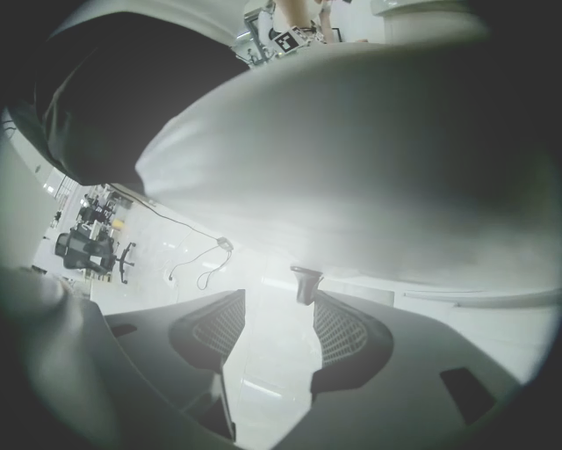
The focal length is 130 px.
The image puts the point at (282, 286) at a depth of 639 mm.
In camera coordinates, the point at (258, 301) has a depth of 640 mm.
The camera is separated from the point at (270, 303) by 619 mm.
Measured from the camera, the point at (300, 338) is 504 mm away.
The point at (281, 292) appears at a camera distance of 628 mm.
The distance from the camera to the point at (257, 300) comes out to 644 mm.
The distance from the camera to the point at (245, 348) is 544 mm.
